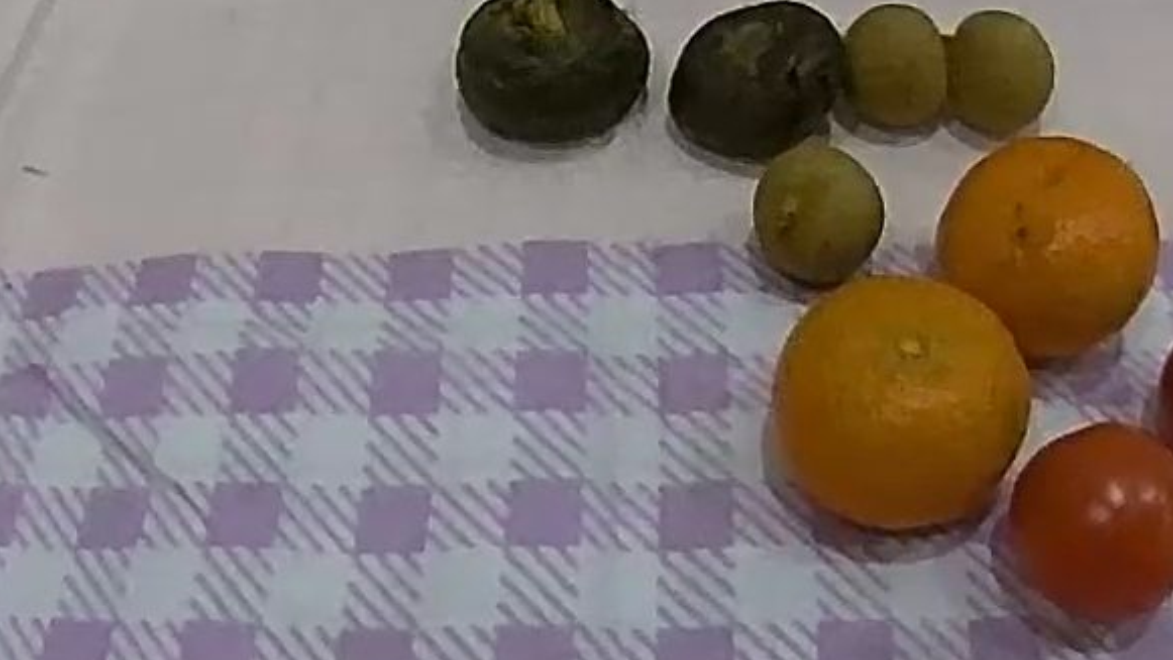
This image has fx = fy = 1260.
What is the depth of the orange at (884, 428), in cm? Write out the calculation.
Physical size ≈ 4.1 cm
Edges: (840, 517), (954, 290)
Size in pixels = √((954 − 840)² + (517 − 290)²) = 254 px
Depth = focal length × physical size ÷ size in pixels = 1260 × 4.1 ÷ 254 = 20.3 cm
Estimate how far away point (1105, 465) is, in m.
0.181
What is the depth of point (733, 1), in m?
0.282
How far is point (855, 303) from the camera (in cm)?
19.4
